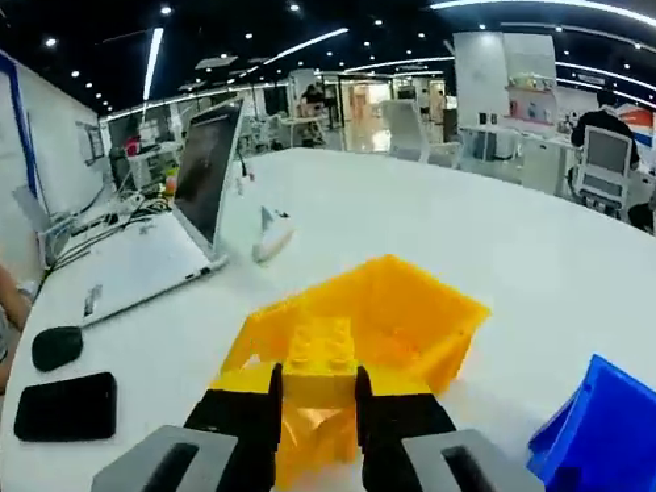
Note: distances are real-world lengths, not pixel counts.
Question: Between point <538, 170> and point <288, 186>, what's the distance?
Answer: approximately 268.4cm

Question: Does the gap between the lens and point <103, 157> exceed 800cm? Write 1 for yes and 0 for no.
Answer: 0

Question: What's the depth to point <296, 95>?
Answer: approximately 473.0cm

Question: How far off is point <469, 196> from whoever took this picture?
Answer: approximately 60.6cm

Question: How far off is point <288, 186> from whoever took this picture?
Answer: approximately 78.2cm

Question: Are the camera and point <538, 170> less than 140cm apart? Write 1 for yes and 0 for no.
Answer: 0

Question: Who is nearer to the camera, point <425, 328> or point <313, 465>?
Answer: point <313, 465>

